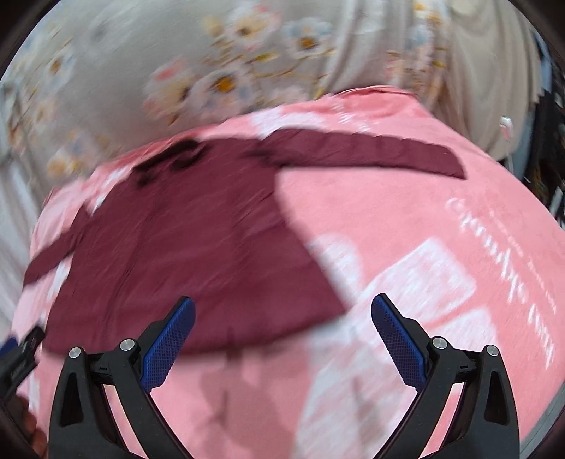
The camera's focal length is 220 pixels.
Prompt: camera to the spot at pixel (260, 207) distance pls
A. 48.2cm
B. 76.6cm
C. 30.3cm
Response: C

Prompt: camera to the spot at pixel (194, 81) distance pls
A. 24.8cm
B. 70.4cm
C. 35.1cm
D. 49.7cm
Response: D

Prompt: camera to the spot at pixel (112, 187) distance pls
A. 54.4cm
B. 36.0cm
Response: A

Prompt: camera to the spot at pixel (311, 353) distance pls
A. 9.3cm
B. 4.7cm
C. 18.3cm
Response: C

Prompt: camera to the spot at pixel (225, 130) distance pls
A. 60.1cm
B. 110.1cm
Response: A

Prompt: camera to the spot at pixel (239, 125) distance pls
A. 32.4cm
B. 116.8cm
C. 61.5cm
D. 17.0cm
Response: C

